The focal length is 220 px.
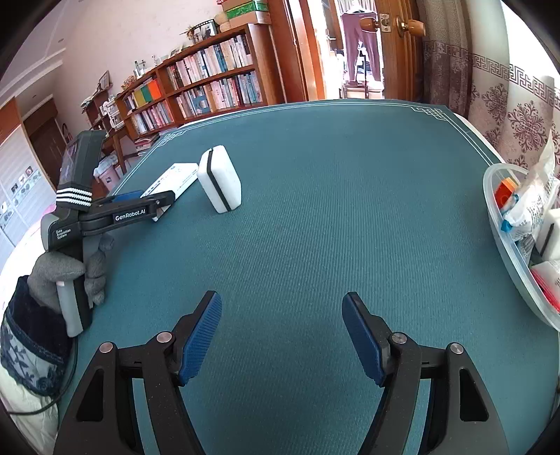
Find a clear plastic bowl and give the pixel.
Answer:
(506, 248)

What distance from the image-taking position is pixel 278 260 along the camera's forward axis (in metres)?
0.18

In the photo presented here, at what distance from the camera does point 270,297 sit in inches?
6.28

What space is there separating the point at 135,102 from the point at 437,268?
2326 mm

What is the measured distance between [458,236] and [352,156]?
16.2cm

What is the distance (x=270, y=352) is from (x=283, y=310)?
33mm

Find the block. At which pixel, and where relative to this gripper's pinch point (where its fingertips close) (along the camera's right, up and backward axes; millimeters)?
[221, 184], offset (-60, 89, -73)

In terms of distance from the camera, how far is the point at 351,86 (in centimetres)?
226.8

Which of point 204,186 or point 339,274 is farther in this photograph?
point 204,186

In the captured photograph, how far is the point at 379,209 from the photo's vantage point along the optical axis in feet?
0.62

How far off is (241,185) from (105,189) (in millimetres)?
3149

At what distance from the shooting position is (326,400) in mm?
104

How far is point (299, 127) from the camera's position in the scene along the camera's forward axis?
0.33 meters

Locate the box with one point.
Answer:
(173, 184)

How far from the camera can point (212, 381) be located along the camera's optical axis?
124 millimetres

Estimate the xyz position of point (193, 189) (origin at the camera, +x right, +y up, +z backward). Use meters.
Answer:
(-0.124, 0.068, -0.282)

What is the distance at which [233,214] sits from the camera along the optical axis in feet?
0.75

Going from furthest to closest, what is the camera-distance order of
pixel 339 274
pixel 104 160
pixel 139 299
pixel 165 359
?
pixel 104 160 > pixel 139 299 > pixel 339 274 > pixel 165 359

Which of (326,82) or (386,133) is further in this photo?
(326,82)

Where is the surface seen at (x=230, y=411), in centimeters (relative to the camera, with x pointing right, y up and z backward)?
(-3.4, -11.8, -10.8)
